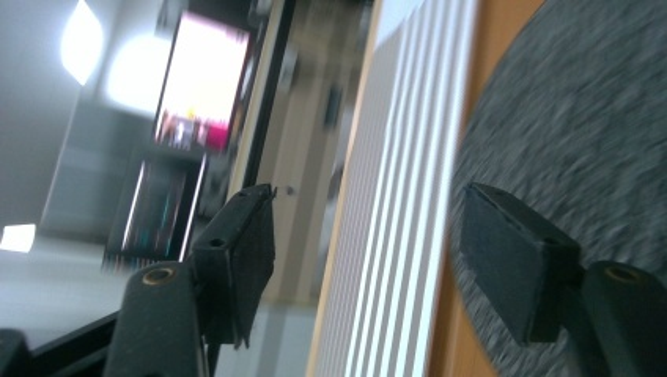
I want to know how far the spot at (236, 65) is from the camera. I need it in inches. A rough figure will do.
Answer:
68 inches
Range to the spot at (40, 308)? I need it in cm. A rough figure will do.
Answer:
115 centimeters
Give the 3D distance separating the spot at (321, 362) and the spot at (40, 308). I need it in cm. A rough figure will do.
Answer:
125 centimeters
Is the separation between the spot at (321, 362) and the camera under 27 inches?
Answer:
yes
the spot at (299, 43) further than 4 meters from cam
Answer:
no
